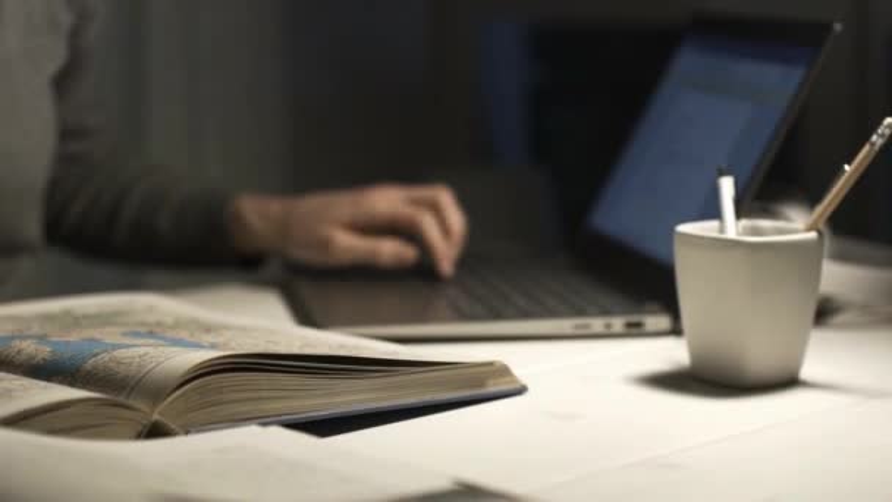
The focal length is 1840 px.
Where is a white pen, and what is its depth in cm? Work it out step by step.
Position in the image: (726, 201)
Edge pixels: (724, 168), (729, 235)
Size in the image = sqrt((729 - 724)^2 + (235 - 168)^2) = 67 px
Physical size: about 3.7 cm
Depth = focal length * physical size / size in the image = 1840 * 3.7 / 67 = 101.6 cm
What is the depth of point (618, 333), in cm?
113.3
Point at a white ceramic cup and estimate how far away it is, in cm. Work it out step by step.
Position in the image: (747, 300)
Edge pixels: (747, 220), (747, 386)
Size in the image = 386 - 220 = 166 px
Physical size: about 8.9 cm
Depth = focal length * physical size / size in the image = 1840 * 8.9 / 166 = 98.7 cm
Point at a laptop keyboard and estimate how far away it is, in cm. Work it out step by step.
Position in the image: (530, 292)
Edge pixels: (448, 288), (638, 304)
Size in the image = sqrt((638 - 448)^2 + (304 - 288)^2) = 191 px
Physical size: about 13.0 cm
Depth = focal length * physical size / size in the image = 1840 * 13.0 / 191 = 125.2 cm
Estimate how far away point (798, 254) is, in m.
0.98
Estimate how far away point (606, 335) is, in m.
1.14
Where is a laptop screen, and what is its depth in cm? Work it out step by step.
Position in the image: (697, 138)
Edge pixels: (612, 238), (773, 44)
Size in the image = sqrt((773 - 612)^2 + (238 - 44)^2) = 252 px
Physical size: about 17.2 cm
Depth = focal length * physical size / size in the image = 1840 * 17.2 / 252 = 125.6 cm
